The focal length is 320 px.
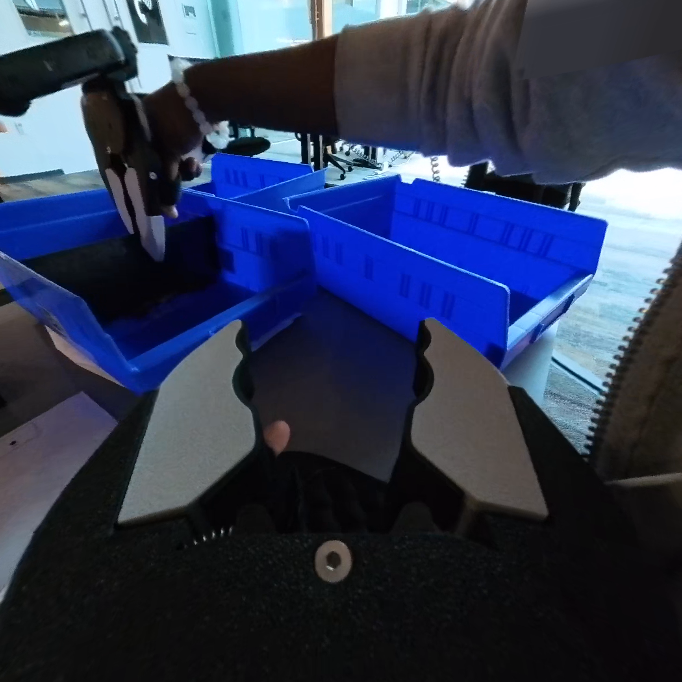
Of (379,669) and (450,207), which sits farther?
(450,207)

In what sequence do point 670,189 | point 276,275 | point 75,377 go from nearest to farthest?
point 75,377
point 276,275
point 670,189

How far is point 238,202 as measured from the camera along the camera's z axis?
35.7 cm

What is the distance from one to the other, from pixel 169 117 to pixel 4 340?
0.283 meters

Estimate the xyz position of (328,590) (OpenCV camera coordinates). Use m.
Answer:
(-0.002, 0.037, 0.047)

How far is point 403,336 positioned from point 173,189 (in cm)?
27.3

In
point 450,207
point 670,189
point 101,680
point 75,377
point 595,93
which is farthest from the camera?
point 670,189

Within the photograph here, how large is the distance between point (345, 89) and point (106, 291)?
29.1 cm

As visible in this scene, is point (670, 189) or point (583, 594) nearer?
point (583, 594)

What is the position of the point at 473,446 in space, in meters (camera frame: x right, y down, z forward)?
(0.030, 0.024, 0.072)

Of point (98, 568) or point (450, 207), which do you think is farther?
point (450, 207)

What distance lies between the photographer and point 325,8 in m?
3.545

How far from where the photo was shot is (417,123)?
0.244 meters

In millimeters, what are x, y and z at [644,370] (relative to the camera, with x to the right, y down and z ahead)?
(136, 13, 146)

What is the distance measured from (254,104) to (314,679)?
346mm

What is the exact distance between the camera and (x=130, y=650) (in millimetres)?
41

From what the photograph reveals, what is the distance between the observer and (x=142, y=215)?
300mm

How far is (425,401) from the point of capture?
0.277 ft

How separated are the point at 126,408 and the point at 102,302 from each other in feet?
0.428

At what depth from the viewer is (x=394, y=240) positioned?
520 mm

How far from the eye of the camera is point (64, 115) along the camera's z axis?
3469mm

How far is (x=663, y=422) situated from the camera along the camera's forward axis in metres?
0.145

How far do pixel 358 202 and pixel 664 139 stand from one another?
0.314 metres
